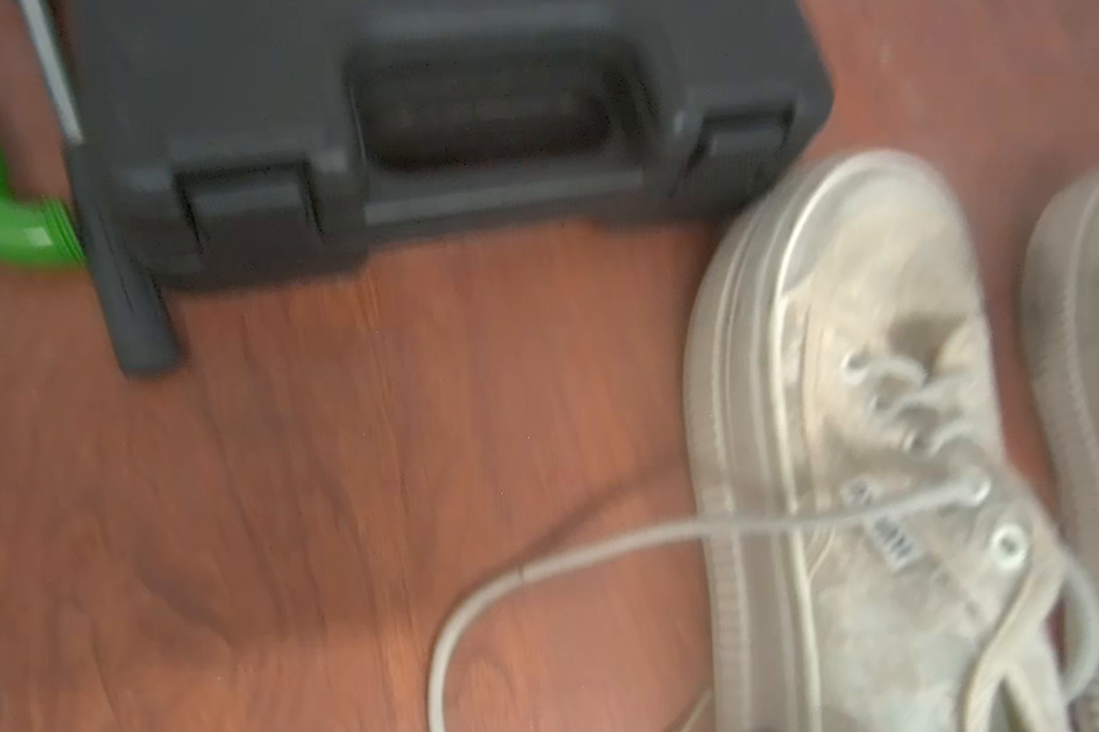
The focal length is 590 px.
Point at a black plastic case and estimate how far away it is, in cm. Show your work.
Location: (374, 61)
Edge pixels: (80, 81), (828, 81)
Apparent size = 828 - 80 = 748 px
True size: about 22.7 cm
Depth = focal length * true size / apparent size = 590 * 22.7 / 748 = 17.9 cm
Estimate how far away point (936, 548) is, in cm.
17.0
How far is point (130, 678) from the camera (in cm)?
18.2
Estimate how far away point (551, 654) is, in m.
0.20
